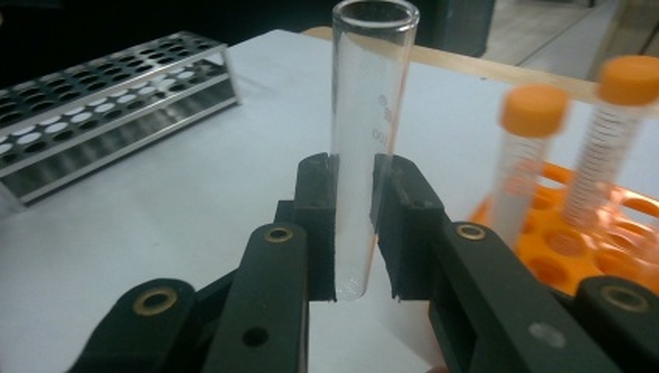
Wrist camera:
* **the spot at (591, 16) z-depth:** 2.456m
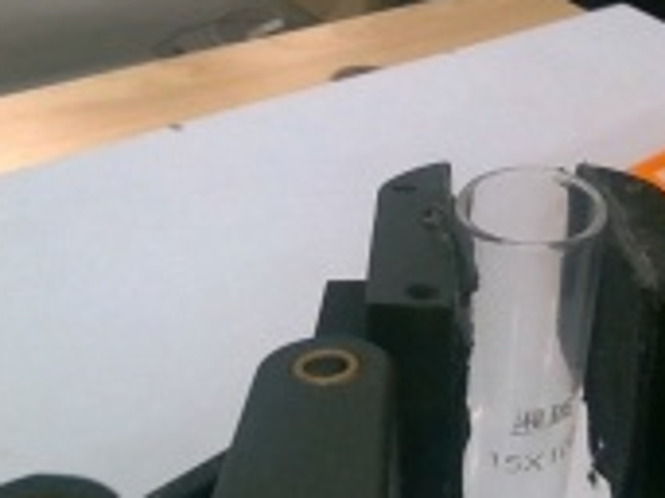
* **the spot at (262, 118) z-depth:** 0.458m
